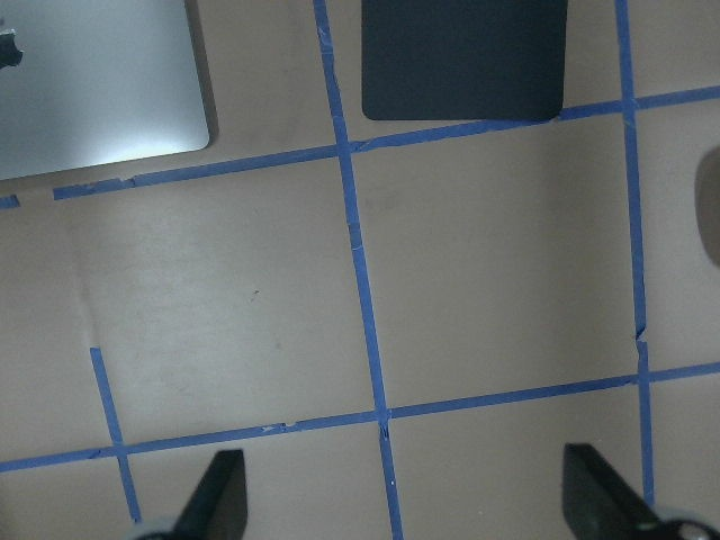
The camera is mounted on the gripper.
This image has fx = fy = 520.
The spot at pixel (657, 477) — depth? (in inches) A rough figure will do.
About 19 inches from the camera.
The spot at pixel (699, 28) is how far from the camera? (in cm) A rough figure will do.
Approximately 42 centimetres.
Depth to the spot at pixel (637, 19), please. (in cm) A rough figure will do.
About 42 centimetres.
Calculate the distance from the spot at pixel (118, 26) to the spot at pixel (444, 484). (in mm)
I'd say 483 millimetres.
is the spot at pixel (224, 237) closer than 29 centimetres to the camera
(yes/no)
No.
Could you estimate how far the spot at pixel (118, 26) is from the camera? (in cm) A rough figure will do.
I'd say 41 centimetres.
